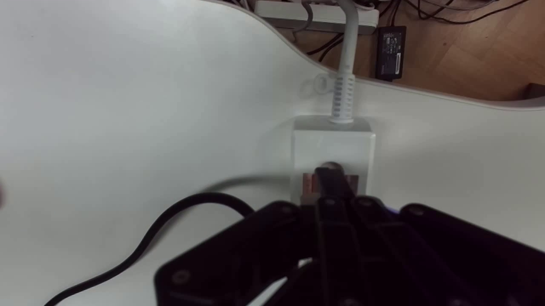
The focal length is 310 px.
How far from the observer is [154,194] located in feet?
0.84

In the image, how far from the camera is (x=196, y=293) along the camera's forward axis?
0.08 metres

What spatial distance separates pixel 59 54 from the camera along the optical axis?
22.0 centimetres

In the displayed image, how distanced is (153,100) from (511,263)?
219 mm

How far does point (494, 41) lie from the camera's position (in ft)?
2.90

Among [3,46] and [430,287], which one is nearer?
[430,287]

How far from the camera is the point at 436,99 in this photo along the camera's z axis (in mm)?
208

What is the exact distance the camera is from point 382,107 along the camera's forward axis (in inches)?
8.39

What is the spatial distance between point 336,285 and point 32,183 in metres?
0.29

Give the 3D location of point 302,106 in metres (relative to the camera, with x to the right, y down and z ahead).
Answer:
(0.020, -0.033, 0.217)

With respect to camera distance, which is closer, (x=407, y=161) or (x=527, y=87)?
(x=407, y=161)

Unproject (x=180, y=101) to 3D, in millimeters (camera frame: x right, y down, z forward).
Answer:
(-68, -38, 225)

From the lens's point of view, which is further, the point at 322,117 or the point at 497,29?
the point at 497,29

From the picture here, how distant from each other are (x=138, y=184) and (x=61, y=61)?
0.10 meters

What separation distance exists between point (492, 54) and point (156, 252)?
1.03m

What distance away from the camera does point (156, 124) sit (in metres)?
0.23

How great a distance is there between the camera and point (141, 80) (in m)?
0.22
